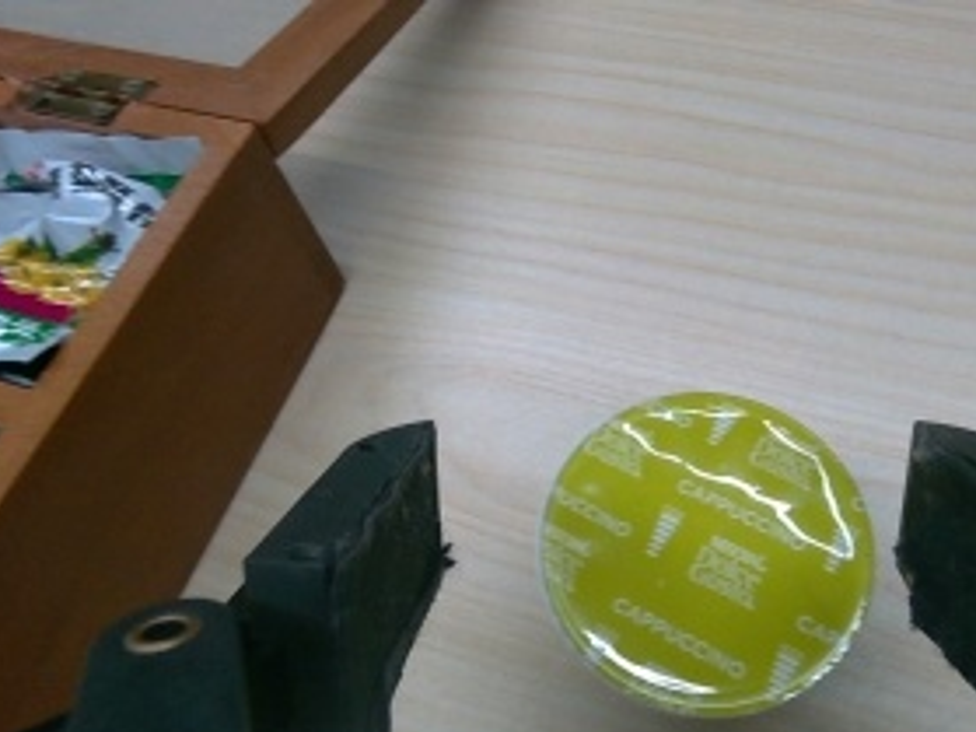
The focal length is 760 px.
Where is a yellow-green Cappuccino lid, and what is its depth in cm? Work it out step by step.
Position in the image: (704, 516)
Endpoints: (589, 436), (824, 671)
Size in the image = √((824 − 589)² + (671 − 436)²) = 332 px
Physical size ≈ 5.2 cm
Depth = focal length × physical size / size in the image = 760 × 5.2 / 332 = 11.9 cm
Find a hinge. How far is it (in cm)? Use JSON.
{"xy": [78, 96], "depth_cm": 15.5}
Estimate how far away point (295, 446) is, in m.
0.174
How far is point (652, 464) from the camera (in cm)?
12.7
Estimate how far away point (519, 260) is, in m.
0.194
